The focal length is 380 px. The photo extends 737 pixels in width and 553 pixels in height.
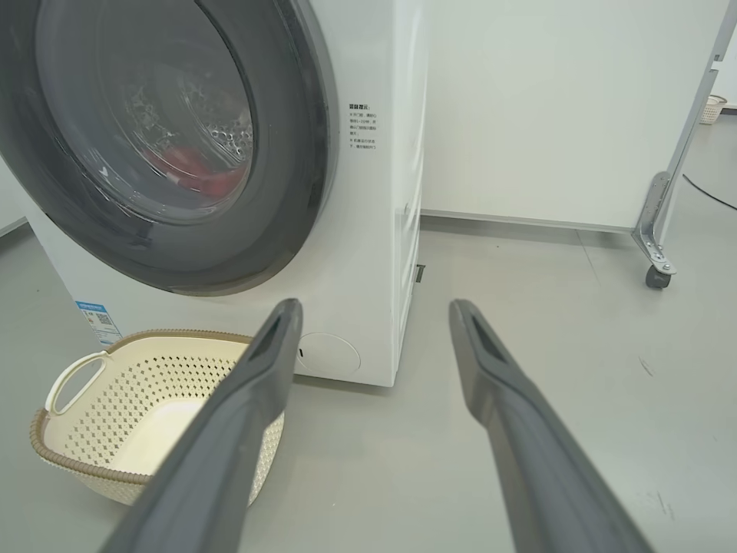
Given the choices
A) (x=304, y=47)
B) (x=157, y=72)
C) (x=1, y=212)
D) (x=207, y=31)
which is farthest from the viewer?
(x=1, y=212)

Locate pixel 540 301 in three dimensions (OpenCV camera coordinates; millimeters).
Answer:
(397, 57, 886)

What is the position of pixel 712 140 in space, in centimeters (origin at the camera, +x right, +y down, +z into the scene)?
(172.7, -68.5, 192.1)

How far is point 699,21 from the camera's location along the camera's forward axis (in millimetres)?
737

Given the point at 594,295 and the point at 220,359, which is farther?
the point at 594,295

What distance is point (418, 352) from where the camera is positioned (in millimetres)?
750

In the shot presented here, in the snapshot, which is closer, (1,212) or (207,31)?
(207,31)

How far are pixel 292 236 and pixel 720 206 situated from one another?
155.2 cm

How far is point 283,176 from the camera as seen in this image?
16.51 inches

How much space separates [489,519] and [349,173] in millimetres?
480

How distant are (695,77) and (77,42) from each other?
108.5 cm

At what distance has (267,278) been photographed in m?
0.493

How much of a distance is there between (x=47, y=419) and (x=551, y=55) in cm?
108.6

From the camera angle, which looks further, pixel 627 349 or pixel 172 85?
pixel 627 349

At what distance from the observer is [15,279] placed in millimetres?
995

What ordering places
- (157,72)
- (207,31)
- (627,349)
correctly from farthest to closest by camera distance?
(627,349) → (157,72) → (207,31)

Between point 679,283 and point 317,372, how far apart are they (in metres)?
0.913

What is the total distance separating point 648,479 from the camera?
527 millimetres

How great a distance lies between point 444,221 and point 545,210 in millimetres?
312

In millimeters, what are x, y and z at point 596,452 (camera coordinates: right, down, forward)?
(352, 270, 566)

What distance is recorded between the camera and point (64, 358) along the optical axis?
739 mm

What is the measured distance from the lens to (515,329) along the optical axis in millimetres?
808

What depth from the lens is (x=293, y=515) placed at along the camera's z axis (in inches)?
19.12
